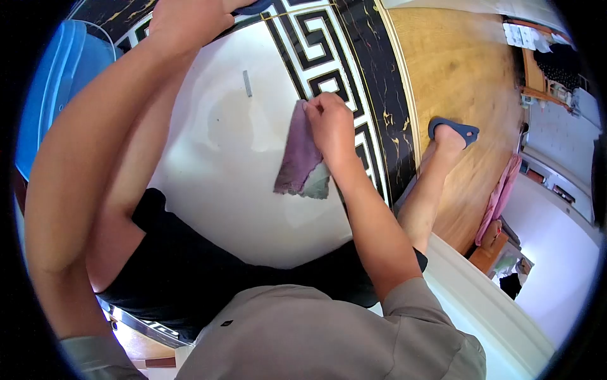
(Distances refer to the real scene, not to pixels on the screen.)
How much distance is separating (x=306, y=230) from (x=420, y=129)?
0.449 metres

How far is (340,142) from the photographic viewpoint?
11.41 inches

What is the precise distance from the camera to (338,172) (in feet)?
0.980

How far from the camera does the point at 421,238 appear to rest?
465 millimetres

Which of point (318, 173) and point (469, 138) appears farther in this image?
point (469, 138)

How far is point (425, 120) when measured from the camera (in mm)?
508

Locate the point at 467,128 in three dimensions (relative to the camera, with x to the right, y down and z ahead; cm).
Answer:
(54.4, -19.6, 49.5)

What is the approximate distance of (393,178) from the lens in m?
0.525

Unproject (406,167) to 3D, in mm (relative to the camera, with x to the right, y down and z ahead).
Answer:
(284, -51, 532)

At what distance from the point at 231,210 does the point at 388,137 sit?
405 millimetres

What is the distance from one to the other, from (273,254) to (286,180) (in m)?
0.184

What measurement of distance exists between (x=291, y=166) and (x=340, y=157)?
11.7cm

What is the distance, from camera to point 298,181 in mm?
389

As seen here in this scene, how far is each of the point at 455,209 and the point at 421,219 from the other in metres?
0.738

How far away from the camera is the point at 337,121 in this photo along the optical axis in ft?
0.932

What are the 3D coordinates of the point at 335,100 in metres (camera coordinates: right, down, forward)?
(0.039, -0.135, 0.293)

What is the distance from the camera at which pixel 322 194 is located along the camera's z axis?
437 millimetres

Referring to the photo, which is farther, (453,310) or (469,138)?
(469,138)

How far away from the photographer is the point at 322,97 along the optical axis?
29.9cm

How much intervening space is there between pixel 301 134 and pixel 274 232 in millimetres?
222
